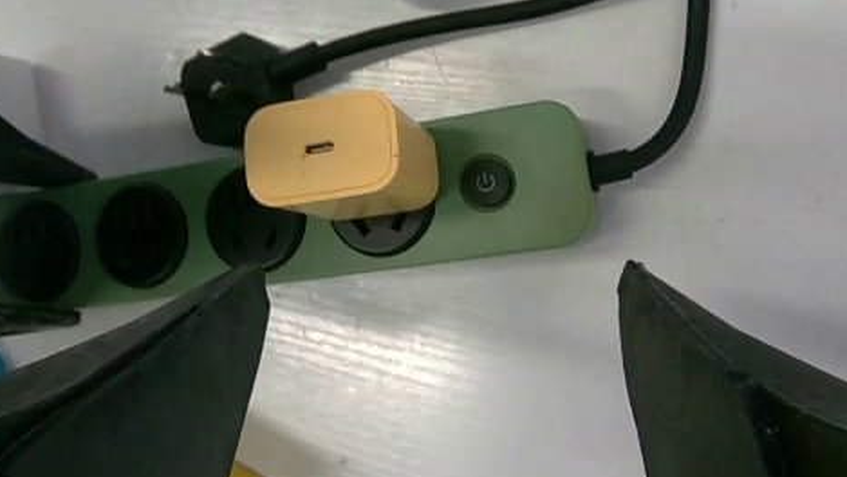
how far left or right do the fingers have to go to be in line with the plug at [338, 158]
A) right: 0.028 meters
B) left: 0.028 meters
B)
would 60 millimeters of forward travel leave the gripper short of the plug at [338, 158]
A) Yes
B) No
B)
